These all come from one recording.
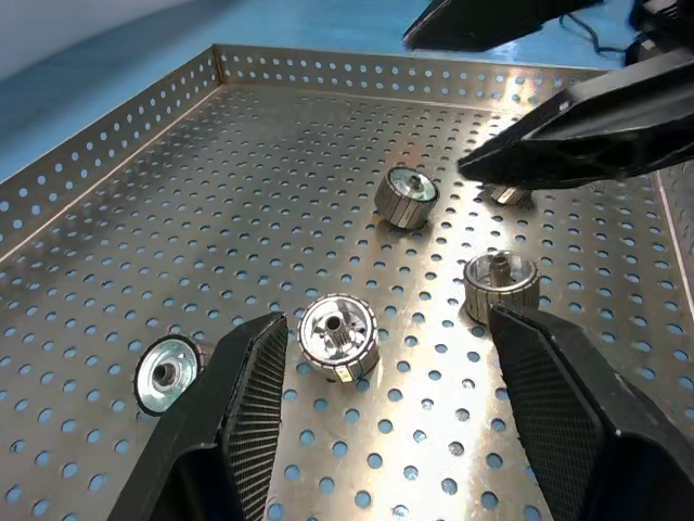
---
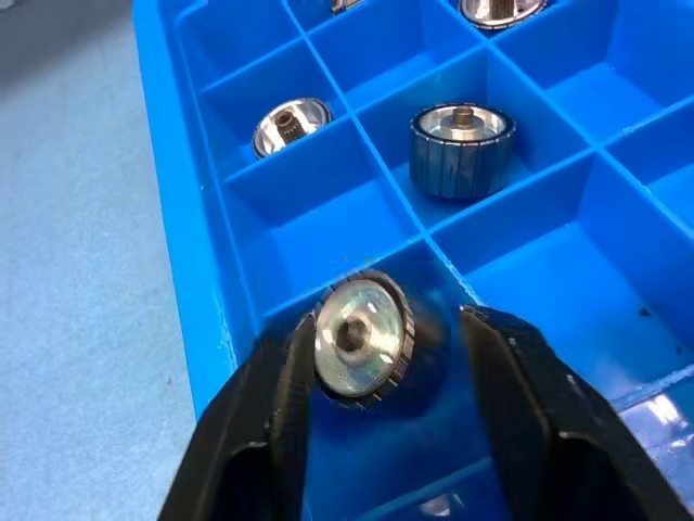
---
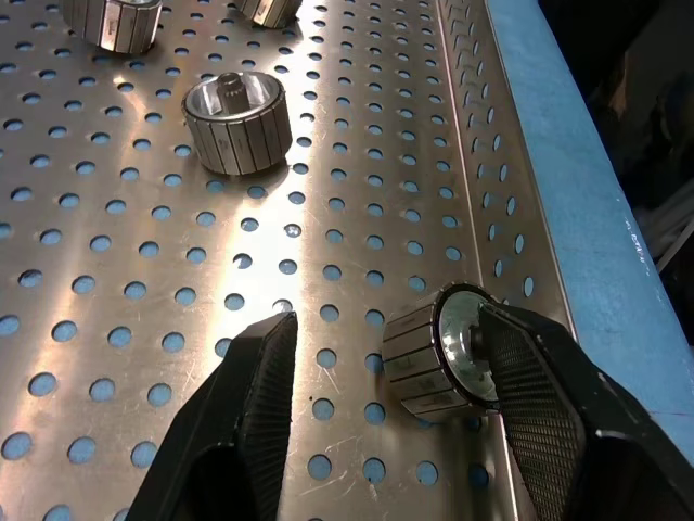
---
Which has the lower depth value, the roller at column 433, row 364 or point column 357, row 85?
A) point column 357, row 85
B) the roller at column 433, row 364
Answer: B
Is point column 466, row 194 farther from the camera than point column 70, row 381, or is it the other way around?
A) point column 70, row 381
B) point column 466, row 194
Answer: B
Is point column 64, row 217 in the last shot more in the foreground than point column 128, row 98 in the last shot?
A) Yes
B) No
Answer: A
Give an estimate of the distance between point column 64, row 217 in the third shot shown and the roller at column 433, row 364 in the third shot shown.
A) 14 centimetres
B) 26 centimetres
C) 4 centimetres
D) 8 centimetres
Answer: A
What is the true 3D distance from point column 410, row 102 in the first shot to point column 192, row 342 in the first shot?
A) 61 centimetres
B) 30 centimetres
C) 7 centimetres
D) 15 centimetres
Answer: B
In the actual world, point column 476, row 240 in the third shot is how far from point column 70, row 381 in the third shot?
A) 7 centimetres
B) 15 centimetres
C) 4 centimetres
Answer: B
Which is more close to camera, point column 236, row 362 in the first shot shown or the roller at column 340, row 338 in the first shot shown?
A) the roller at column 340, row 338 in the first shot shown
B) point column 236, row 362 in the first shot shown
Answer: B
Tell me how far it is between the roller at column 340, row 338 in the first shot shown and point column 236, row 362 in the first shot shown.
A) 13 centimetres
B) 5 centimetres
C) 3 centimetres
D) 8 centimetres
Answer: A
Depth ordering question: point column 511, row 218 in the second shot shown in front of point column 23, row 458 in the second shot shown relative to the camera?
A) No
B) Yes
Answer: B
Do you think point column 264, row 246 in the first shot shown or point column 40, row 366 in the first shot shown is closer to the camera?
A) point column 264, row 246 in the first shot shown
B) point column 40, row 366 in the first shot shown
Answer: B
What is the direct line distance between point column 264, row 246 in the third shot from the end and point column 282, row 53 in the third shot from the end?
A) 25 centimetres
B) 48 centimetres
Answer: A
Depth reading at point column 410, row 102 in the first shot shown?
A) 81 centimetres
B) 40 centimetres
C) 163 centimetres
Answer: B
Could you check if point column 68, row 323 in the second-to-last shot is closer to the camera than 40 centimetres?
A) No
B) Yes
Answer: B
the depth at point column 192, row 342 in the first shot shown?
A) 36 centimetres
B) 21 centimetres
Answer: B
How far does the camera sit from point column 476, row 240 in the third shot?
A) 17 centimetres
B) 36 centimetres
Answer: A
